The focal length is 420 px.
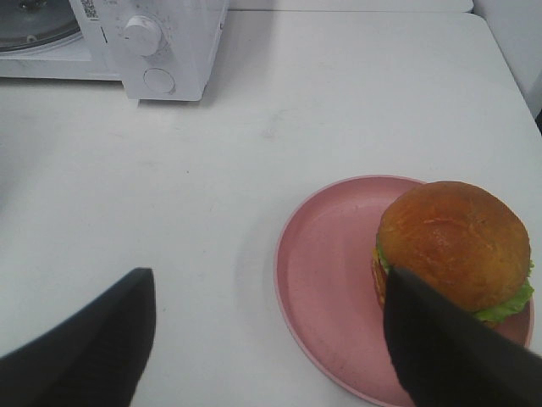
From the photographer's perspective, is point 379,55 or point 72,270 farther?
point 379,55

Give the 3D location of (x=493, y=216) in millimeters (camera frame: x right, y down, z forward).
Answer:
(153, 20, 295)

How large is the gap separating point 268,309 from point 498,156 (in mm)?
307

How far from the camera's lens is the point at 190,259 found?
1.298 ft

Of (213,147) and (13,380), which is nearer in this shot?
(13,380)

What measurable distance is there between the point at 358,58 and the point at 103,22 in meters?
0.333

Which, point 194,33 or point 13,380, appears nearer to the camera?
point 13,380

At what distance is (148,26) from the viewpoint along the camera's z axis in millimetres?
430

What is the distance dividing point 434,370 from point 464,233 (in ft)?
0.729

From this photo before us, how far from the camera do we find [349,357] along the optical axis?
1.083 ft

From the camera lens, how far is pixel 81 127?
0.516 meters

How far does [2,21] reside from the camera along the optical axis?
1.874 feet

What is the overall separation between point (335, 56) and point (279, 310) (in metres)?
0.384

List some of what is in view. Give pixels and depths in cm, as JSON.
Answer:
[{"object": "pink plate", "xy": [327, 287], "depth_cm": 36.8}, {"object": "burger", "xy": [454, 246], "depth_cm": 29.1}]

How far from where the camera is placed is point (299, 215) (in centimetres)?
39.3

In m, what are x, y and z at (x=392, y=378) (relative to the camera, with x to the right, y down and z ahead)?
(0.090, 0.143, 0.318)

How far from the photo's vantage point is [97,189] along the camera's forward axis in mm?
452

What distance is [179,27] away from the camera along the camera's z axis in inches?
17.40
